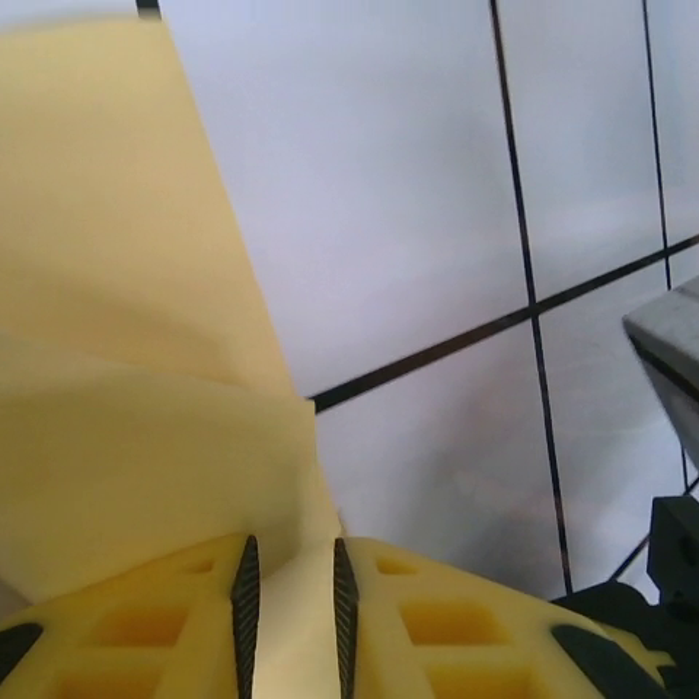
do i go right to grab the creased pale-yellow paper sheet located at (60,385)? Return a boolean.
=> False
